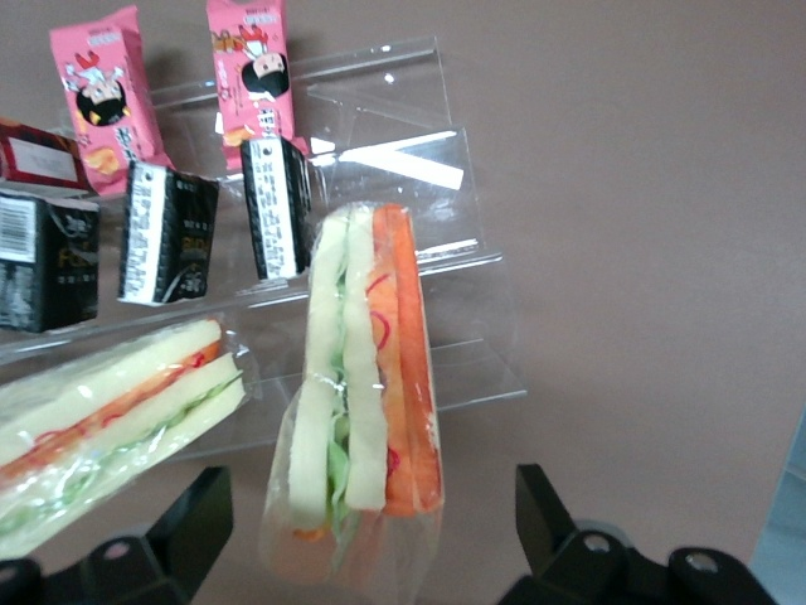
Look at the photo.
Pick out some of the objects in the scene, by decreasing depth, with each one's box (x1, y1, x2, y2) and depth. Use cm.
- clear acrylic display stand: [0, 38, 524, 455]; 39.1 cm
- pink snack package: [50, 6, 173, 195]; 32.1 cm
- pink snack package: [207, 0, 307, 169]; 32.0 cm
- red snack box: [0, 117, 91, 197]; 31.2 cm
- black snack package: [0, 192, 99, 333]; 25.8 cm
- black snack package: [118, 163, 219, 305]; 25.5 cm
- black snack package: [241, 136, 311, 280]; 25.1 cm
- wrapped sandwich: [0, 319, 246, 558]; 19.7 cm
- wrapped sandwich: [261, 204, 443, 602]; 15.6 cm

